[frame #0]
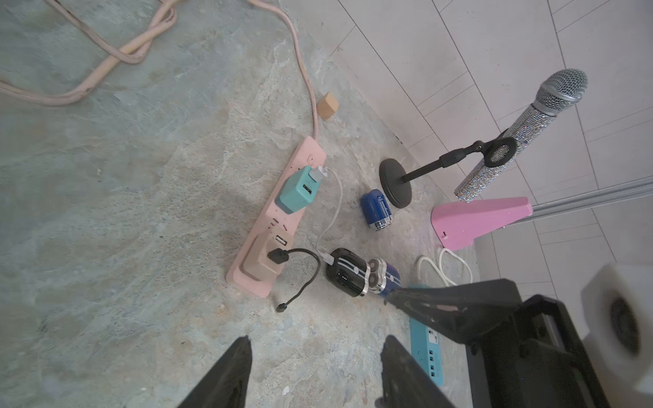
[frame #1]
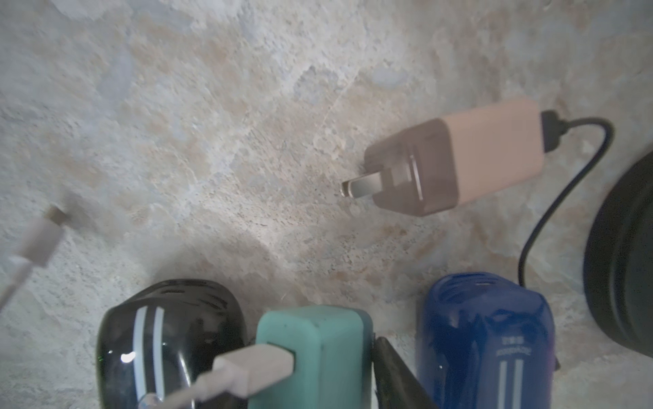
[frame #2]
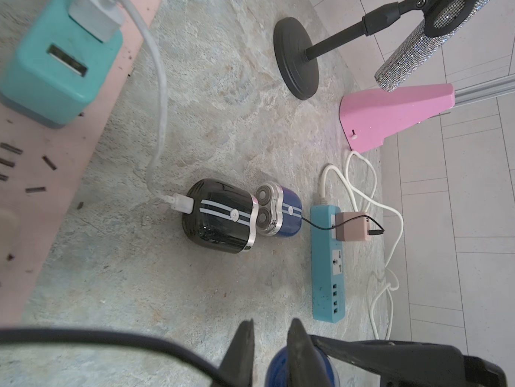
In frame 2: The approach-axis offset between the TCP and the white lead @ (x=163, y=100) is 133 mm.
